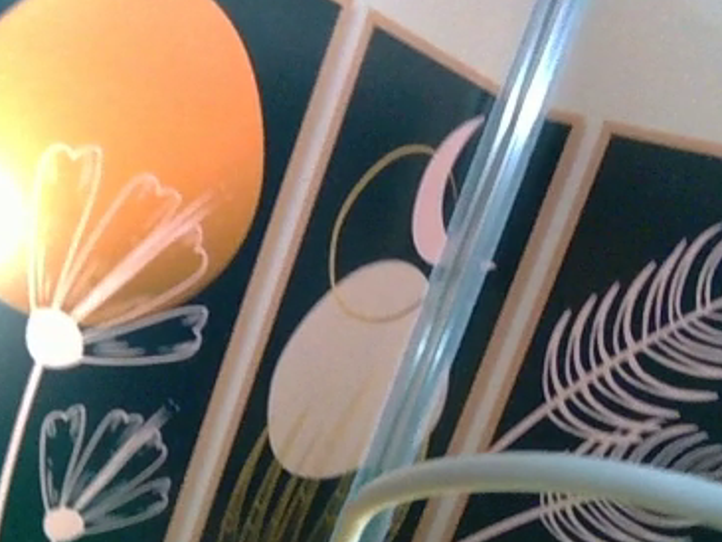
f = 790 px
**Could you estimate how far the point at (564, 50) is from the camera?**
0.850 m

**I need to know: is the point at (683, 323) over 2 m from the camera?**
No

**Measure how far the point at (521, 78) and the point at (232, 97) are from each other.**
0.365 m

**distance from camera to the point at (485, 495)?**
0.841 m

